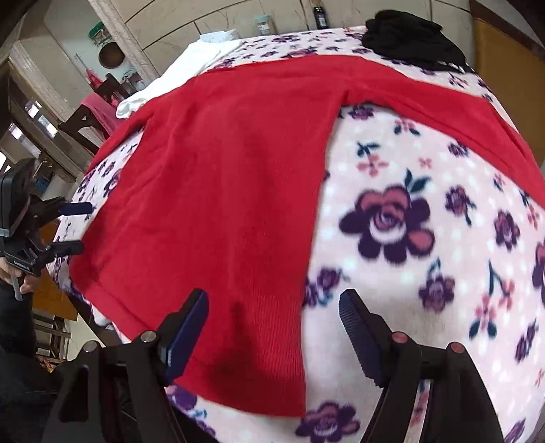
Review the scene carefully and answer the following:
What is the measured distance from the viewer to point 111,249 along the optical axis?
0.716ft

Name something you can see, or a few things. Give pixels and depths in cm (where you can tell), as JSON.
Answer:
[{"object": "dark bottle", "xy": [319, 12]}, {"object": "white garment", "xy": [174, 75], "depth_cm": 48.2}, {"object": "black garment", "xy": [410, 39]}]

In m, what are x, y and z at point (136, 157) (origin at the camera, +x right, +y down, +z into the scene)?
(-0.219, -0.106, 0.295)

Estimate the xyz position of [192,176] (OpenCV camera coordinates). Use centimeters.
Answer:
(-8.7, -4.9, 22.5)

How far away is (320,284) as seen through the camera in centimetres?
14.6

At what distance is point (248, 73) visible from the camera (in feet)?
1.084

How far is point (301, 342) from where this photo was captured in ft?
0.428

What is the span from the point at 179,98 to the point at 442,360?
452mm

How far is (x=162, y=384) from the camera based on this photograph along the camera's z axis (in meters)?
0.050

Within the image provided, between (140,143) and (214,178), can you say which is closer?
(214,178)

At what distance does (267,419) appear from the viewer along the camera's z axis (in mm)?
106

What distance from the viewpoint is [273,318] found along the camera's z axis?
0.138m

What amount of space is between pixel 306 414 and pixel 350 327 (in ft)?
0.267

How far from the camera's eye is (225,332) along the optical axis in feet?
0.460

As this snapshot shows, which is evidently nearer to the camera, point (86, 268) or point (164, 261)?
point (164, 261)

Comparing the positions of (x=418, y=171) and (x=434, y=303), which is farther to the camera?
(x=418, y=171)

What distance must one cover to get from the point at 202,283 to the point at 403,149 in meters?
0.221

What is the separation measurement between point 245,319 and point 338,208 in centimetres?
11.0
